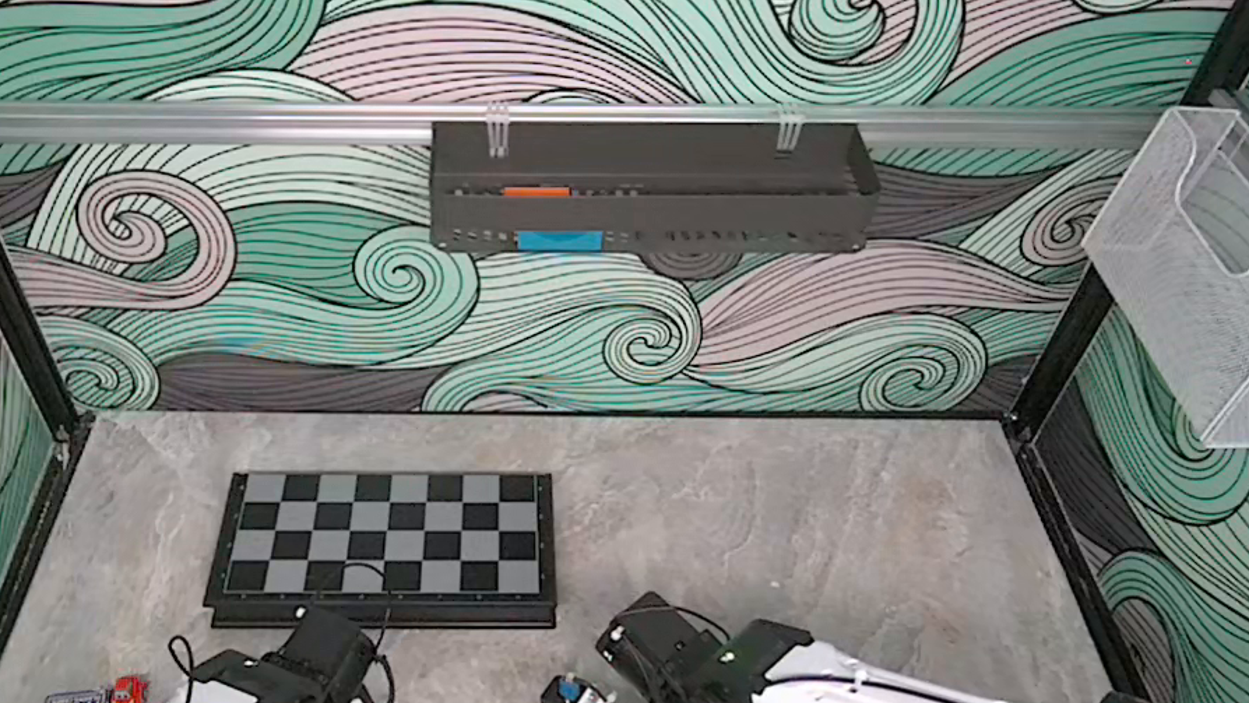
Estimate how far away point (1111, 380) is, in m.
1.12
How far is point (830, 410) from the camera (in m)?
1.27
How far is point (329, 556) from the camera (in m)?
1.05
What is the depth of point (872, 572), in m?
1.09
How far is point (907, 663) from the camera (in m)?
1.02
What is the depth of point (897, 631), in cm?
104.4
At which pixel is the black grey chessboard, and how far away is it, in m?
(425, 549), 1.062 m
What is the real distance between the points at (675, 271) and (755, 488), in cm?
26.3
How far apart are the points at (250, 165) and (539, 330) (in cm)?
36.8
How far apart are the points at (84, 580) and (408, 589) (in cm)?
35.5
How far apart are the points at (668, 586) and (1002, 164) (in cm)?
54.6
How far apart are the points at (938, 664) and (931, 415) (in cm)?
38.2
